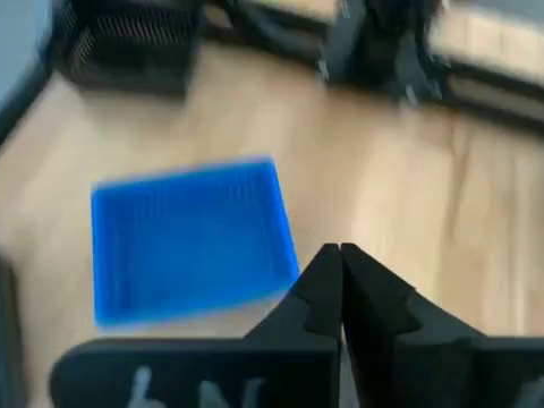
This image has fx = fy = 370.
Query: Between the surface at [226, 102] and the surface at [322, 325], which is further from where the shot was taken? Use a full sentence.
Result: Between the surface at [322, 325] and the surface at [226, 102], the object deeper in the scene is the surface at [226, 102].
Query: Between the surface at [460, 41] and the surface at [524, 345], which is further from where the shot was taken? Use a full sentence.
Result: Between the surface at [524, 345] and the surface at [460, 41], the object deeper in the scene is the surface at [460, 41].
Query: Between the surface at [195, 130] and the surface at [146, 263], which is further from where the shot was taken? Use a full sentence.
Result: Between the surface at [146, 263] and the surface at [195, 130], the object deeper in the scene is the surface at [195, 130].
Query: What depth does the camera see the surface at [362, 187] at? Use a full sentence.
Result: The surface at [362, 187] lies at roughly 39.4 cm from the camera.
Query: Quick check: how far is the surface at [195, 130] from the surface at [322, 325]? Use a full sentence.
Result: A string stretched from the surface at [195, 130] to the surface at [322, 325] would measure 37.5 cm.
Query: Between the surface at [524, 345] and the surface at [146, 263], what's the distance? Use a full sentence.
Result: distance from the surface at [524, 345] to the surface at [146, 263] is roughly 34.3 cm
